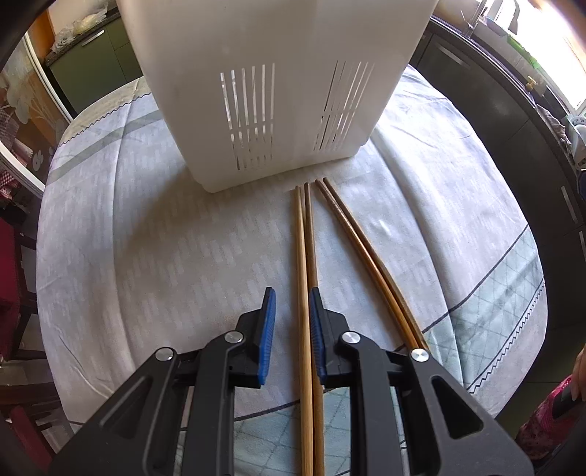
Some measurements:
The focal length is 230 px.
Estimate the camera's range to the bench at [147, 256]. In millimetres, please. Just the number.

140

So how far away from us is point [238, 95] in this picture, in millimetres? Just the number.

85

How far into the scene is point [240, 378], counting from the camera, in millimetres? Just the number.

65

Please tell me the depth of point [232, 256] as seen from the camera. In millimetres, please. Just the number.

146

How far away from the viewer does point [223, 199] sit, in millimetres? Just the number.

158

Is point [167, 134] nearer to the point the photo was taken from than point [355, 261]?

No.

